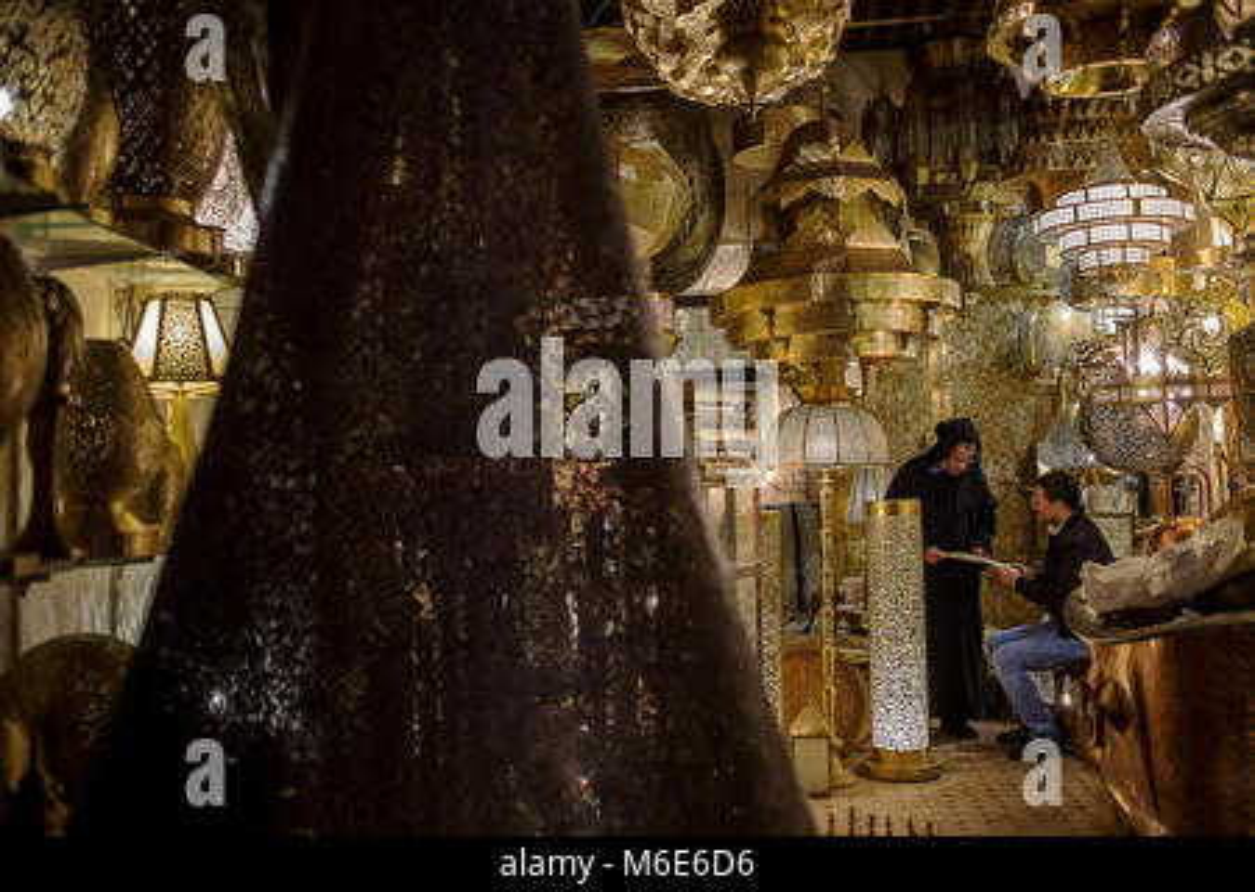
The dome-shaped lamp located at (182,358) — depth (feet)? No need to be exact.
approximately 15 feet
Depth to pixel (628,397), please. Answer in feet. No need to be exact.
approximately 12 feet
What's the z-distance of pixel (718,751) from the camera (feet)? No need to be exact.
approximately 12 feet
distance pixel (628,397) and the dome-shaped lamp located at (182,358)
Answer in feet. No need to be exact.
approximately 5 feet
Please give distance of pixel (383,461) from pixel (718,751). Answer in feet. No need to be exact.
approximately 3 feet
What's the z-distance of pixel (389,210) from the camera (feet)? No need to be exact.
approximately 12 feet
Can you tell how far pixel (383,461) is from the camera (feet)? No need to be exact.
approximately 12 feet
